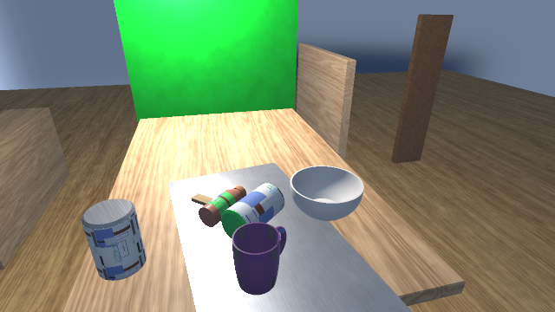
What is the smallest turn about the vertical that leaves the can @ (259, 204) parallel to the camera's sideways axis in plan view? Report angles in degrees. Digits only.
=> 56
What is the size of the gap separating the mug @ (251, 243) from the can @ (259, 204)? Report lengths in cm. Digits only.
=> 3.9
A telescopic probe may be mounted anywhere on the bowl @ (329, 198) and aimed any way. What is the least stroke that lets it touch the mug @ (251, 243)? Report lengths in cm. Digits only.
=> 8.9
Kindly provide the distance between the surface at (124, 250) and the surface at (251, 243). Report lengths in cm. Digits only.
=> 19.3
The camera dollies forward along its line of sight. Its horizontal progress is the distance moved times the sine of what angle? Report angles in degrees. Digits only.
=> 64
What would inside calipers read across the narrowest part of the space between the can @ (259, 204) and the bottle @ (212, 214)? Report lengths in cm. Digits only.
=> 1.7
